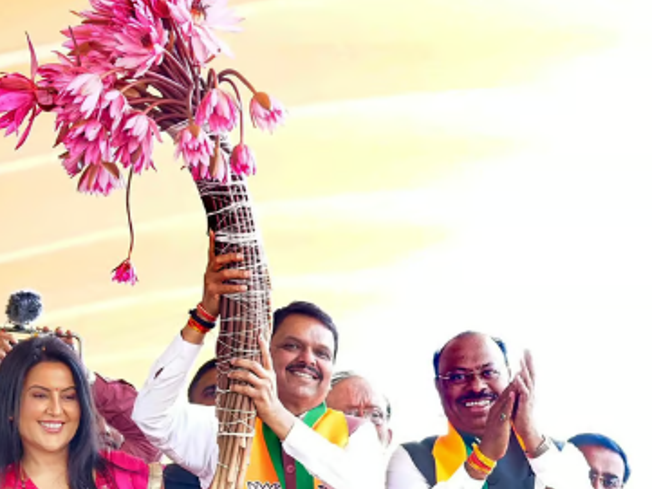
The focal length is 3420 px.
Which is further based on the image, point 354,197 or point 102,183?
point 354,197

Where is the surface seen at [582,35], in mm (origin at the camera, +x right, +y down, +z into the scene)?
(1971, -1611, 26336)

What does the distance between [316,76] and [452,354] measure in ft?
56.3

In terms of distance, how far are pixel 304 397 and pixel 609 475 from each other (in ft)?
7.42

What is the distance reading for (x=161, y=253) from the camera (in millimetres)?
34194

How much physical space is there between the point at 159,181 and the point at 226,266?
2152cm

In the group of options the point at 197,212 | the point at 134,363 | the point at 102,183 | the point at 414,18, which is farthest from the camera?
the point at 134,363

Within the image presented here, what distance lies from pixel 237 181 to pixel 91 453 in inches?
38.0

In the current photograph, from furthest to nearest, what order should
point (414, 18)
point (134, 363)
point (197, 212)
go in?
point (134, 363) → point (197, 212) → point (414, 18)

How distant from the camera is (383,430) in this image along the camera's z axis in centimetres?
1178

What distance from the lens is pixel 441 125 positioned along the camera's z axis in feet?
98.3

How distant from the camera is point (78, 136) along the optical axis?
27.2 feet

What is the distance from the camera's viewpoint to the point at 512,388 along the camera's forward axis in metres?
9.07

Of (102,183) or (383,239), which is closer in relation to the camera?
(102,183)

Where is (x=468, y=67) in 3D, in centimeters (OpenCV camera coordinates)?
(112, -139, 2696)

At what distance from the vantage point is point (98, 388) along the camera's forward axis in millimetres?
10688

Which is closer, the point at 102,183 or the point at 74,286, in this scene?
the point at 102,183

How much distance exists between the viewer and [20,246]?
30.8 metres

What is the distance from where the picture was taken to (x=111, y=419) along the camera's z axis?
423 inches

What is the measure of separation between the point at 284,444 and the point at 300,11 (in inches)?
687

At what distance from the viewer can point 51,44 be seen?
80.1 ft

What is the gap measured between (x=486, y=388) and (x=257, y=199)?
21.8 m

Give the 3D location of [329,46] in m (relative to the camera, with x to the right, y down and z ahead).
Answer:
(0.03, -1.54, 26.53)
